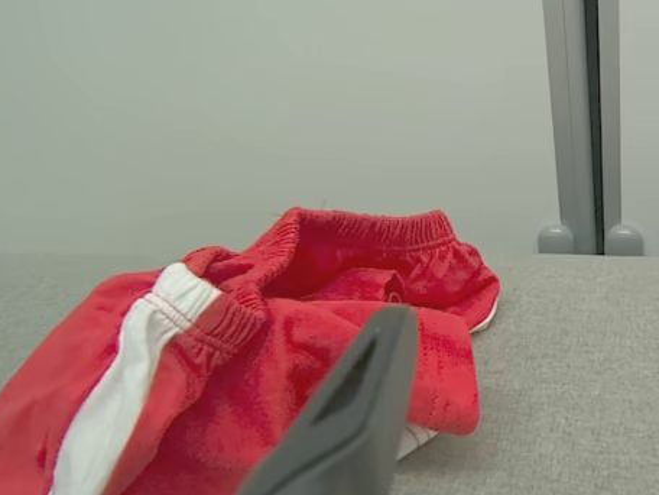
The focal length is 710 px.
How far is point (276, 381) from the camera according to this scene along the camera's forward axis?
242mm

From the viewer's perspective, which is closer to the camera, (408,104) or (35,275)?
(35,275)

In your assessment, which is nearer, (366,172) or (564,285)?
(564,285)

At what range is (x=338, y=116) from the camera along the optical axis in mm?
743

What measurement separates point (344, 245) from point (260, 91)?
1.574 feet

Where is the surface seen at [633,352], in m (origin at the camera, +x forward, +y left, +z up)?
(0.297, -0.135, -0.047)

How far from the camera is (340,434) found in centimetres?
8.3

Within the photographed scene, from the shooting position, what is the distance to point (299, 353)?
247mm

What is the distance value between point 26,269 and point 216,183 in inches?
12.21

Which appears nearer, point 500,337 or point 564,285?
point 500,337

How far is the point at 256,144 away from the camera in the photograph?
0.804 meters

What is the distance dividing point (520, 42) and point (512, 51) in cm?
1.2

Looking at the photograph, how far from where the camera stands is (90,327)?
0.282 m

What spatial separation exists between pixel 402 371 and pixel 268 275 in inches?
6.98

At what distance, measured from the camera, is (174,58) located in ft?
2.621

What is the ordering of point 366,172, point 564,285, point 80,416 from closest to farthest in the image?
point 80,416
point 564,285
point 366,172

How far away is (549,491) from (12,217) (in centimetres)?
91.8

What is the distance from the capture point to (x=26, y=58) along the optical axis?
88.5 cm

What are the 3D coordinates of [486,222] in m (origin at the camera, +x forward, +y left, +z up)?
(0.723, -0.157, 0.028)

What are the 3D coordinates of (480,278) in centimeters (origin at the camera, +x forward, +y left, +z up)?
(35.2, -7.4, -1.5)

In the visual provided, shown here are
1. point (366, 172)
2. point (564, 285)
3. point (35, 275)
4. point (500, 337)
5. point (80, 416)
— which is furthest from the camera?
point (366, 172)

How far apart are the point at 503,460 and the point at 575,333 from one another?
9.1cm

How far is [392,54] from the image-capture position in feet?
2.247
